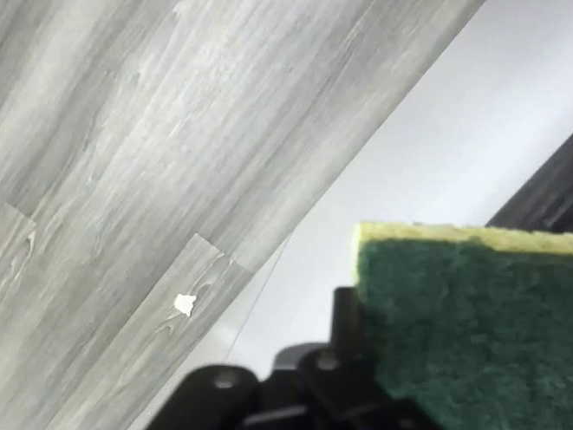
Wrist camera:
(1) What's the range from the camera to the point at x=100, y=82? Tell me briefly.
Solution: 1166 millimetres.
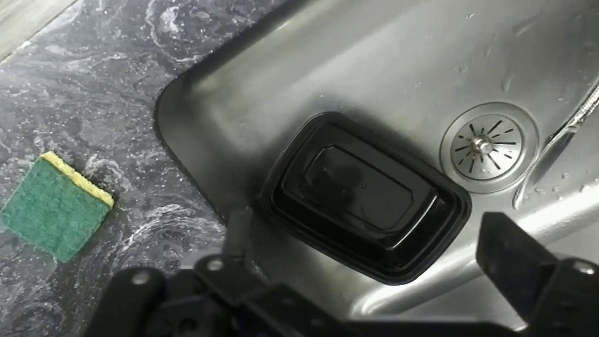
(2) What's the range from the camera to the worktop located at x=103, y=63? Tell me briefly.
Solution: 324 millimetres.
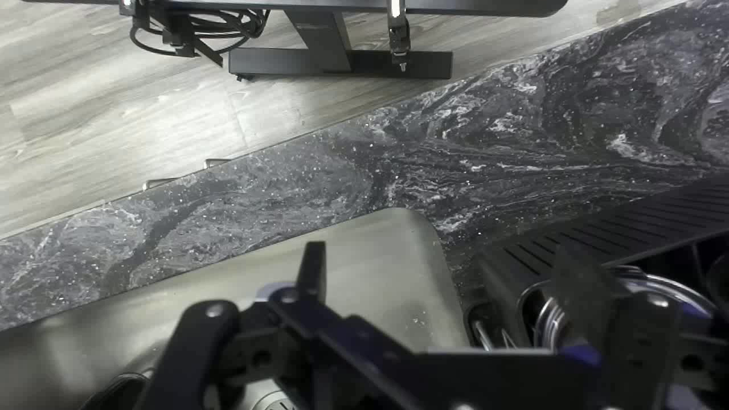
(3) What's the range from the camera to the counter located at x=512, y=131? Tell me briefly.
Solution: 369 millimetres.
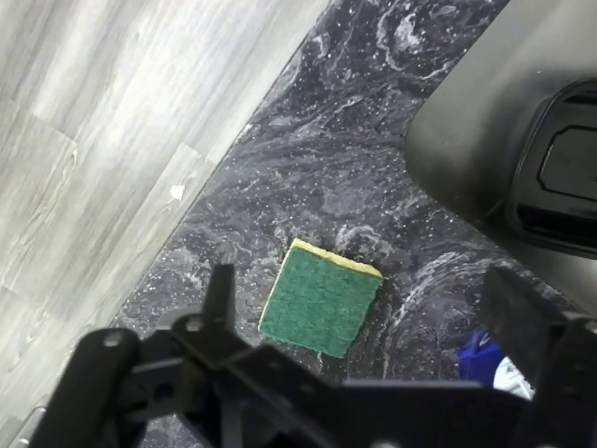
(4) What's the range from the camera to the point at x=215, y=45? Tell me briefly.
Solution: 1163 millimetres.
